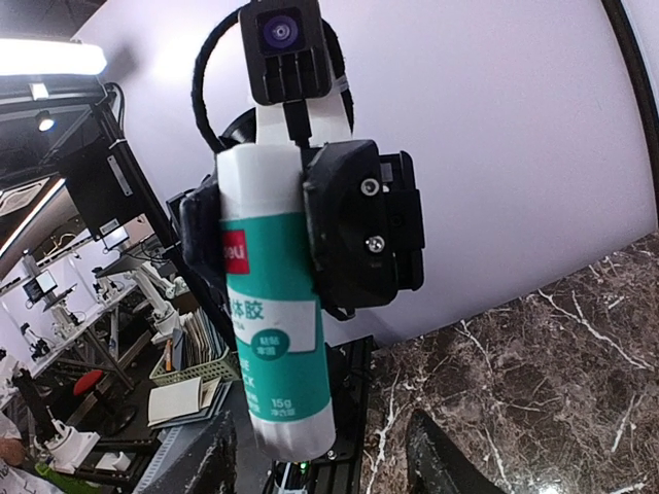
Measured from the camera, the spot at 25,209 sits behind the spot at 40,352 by 903 mm.
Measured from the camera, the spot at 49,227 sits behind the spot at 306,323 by 3530 mm.
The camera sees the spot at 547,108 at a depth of 505 mm.
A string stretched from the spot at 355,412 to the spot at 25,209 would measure 4903 mm.
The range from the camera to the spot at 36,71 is 382 mm.
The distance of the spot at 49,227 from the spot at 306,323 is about 4948 mm.
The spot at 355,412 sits 528 mm from the camera.
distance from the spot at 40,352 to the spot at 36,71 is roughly 3352 mm
